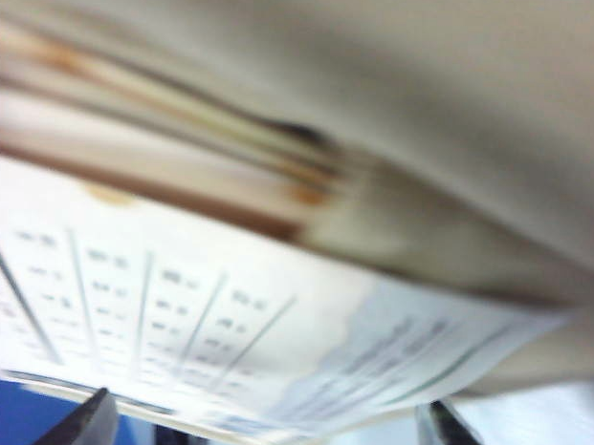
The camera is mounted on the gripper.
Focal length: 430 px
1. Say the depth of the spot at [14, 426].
roughly 43.3 cm
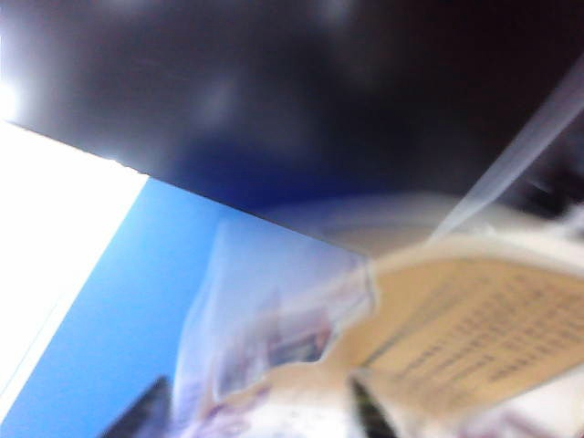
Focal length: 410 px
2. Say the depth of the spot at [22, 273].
roughly 45.1 cm
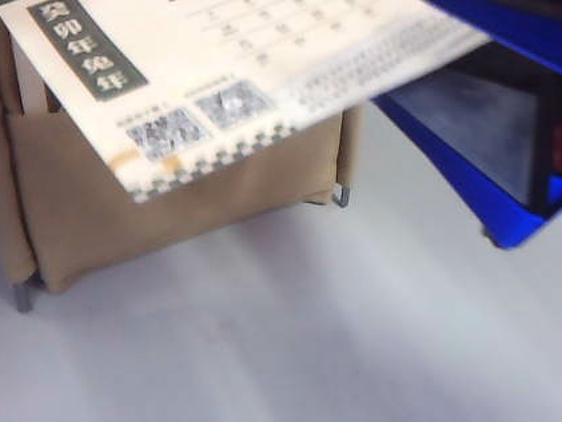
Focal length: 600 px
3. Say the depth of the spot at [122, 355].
roughly 26.8 cm
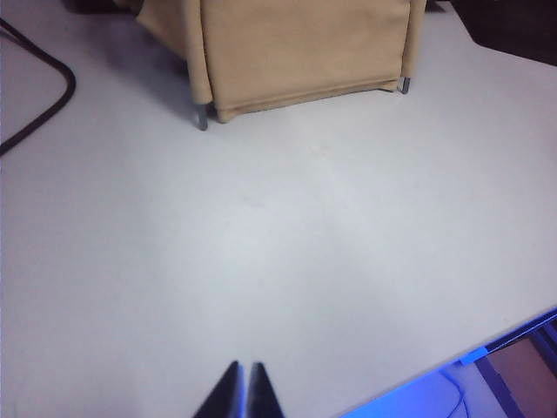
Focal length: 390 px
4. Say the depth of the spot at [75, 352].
roughly 16.2 cm
